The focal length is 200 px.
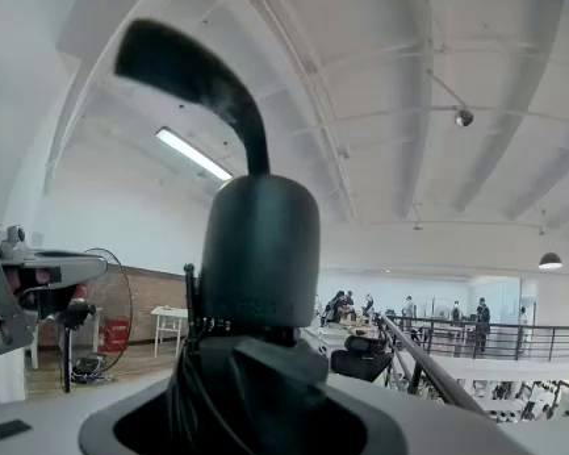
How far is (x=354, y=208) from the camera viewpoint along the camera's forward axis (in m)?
4.399

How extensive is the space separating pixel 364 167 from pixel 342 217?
76.89 inches

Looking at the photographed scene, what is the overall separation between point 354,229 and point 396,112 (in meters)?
3.572

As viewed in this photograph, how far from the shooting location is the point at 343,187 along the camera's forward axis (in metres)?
3.527

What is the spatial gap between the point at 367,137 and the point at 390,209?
2.378 meters

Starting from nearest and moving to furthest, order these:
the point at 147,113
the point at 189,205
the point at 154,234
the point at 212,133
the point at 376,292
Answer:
the point at 147,113
the point at 212,133
the point at 154,234
the point at 189,205
the point at 376,292

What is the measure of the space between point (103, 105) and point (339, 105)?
2.635 m

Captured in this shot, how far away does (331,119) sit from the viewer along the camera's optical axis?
2.328 m

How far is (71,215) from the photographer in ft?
5.573

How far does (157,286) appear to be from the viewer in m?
2.765

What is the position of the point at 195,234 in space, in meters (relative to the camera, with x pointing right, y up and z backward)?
(-1.708, -0.101, -3.582)

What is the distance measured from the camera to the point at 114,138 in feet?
7.013

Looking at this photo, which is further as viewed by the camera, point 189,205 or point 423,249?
point 423,249

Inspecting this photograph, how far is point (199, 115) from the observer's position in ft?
6.877

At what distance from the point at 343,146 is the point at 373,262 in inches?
114.26

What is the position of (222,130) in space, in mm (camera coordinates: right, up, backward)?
(-736, 1253, -2396)

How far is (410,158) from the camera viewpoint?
2.902 metres

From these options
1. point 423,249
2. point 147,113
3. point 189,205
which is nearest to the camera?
point 147,113

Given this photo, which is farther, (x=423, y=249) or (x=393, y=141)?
(x=423, y=249)

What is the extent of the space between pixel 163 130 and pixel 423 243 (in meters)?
5.106

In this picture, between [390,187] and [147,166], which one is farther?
[390,187]

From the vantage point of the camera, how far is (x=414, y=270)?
4.208 metres

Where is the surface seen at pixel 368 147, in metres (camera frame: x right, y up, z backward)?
(1.206, 1.145, -2.812)
